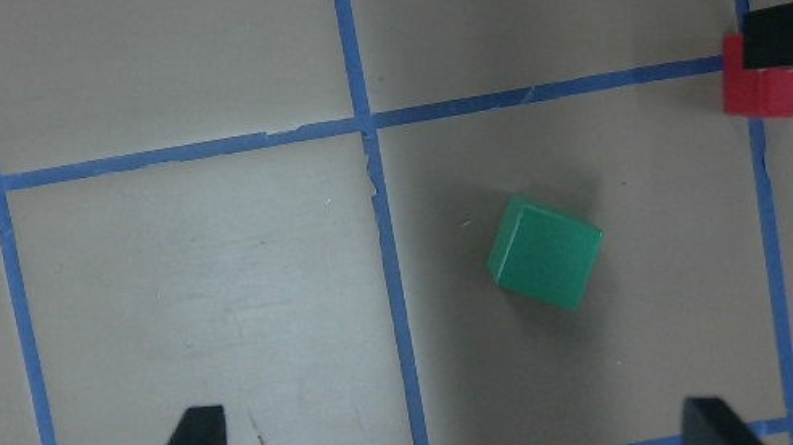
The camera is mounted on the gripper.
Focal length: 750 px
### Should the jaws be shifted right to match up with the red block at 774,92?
Yes.

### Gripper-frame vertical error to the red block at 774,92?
Up: 6.1 cm.

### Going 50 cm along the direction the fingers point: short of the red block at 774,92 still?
No.

